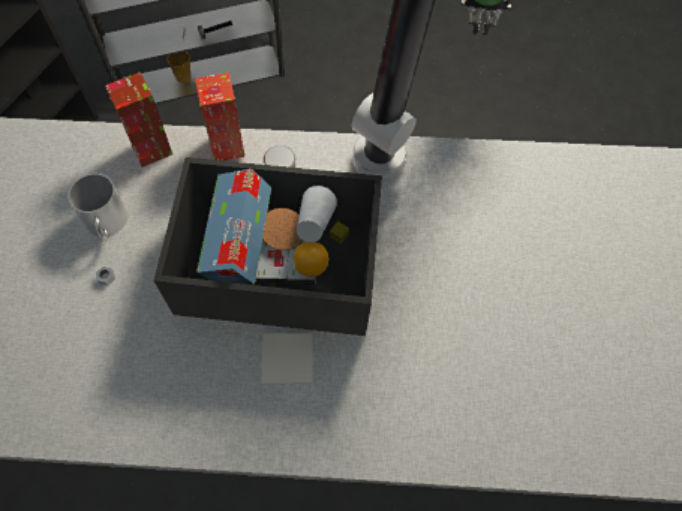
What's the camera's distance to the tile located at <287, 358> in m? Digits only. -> 1.24
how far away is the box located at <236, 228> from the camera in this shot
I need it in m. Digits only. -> 1.14
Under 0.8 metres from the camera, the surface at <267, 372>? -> Nope
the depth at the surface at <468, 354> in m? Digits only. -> 1.26
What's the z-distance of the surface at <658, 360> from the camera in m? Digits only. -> 1.27
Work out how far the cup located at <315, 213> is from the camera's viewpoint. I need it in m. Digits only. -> 1.16
